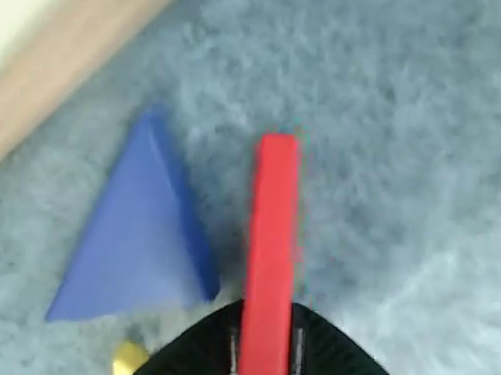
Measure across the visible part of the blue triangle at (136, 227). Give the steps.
Physical size ≈ 3.0 cm
Endpoints: (94, 209), (213, 262)
Size in pixels = √((213 - 94)² + (262 - 209)²) = 130 px
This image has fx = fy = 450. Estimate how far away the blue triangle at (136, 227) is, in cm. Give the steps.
Distance = focal length · physical size / size in pixels = 450 · 3.0 / 130 = 10.4 cm
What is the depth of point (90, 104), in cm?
10.0
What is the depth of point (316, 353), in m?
0.102
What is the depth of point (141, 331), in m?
0.130
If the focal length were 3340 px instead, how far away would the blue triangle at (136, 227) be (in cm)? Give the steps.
Distance = focal length · physical size / size in pixels = 3340 · 3.0 / 130 = 77.1 cm
